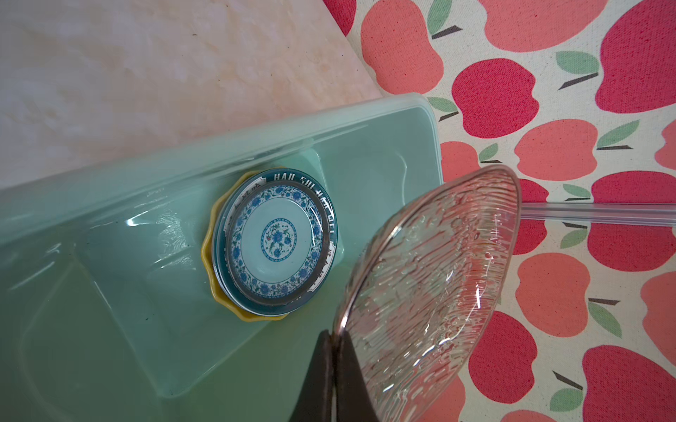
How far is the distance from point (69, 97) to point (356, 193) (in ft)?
1.08

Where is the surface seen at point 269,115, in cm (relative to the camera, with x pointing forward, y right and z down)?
(34.0, -9.2, -12.2)

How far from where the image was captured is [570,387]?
0.49m

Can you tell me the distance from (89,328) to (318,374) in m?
0.21

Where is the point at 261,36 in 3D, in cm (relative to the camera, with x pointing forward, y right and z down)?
(32.9, -9.9, -22.2)

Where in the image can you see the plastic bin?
(109,219)

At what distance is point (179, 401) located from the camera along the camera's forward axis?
0.869 feet

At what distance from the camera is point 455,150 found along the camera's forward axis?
0.61m

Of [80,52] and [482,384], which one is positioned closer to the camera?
[80,52]

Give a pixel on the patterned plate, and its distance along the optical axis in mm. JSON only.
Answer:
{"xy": [278, 241], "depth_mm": 319}

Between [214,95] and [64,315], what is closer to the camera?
[64,315]

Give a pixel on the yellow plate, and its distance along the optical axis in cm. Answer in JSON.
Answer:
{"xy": [208, 263], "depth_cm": 26.3}

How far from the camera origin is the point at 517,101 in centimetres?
45.2

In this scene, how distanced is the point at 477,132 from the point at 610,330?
1.548 feet

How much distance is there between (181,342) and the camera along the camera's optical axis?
0.886 ft

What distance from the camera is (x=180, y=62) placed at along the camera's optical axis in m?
0.26

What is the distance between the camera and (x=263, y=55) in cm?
33.3

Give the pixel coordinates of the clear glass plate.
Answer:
[431,292]

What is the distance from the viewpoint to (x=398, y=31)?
418 mm

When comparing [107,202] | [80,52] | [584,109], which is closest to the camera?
[107,202]

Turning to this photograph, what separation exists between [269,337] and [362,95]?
0.43m
